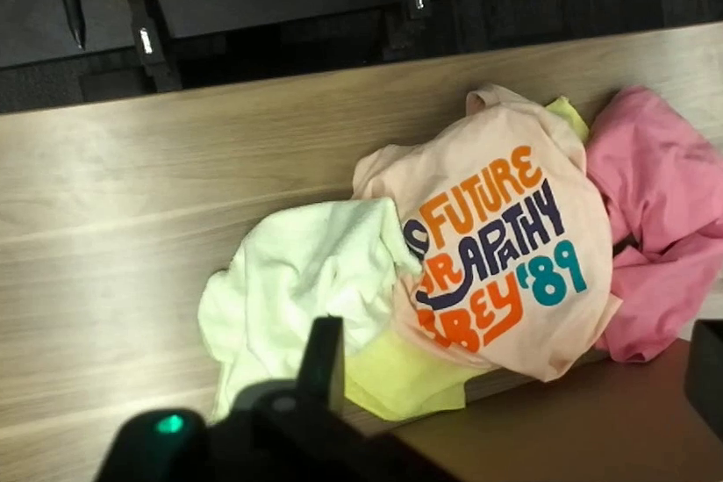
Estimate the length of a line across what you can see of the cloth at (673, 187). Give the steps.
Real size ≈ 24.6 cm
Opposite edges: (669, 106), (681, 326)
Size in pixels = √((681 − 669)² + (326 − 106)²) = 220 px
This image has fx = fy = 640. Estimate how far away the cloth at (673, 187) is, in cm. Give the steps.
Depth = focal length × real size ÷ size in pixels = 640 × 24.6 ÷ 220 = 71.6 cm
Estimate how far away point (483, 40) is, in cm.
142.1
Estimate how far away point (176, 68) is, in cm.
59.5
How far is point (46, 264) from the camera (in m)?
0.587
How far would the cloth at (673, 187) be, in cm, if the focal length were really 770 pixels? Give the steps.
Depth = focal length × real size ÷ size in pixels = 770 × 24.6 ÷ 220 = 86.1 cm
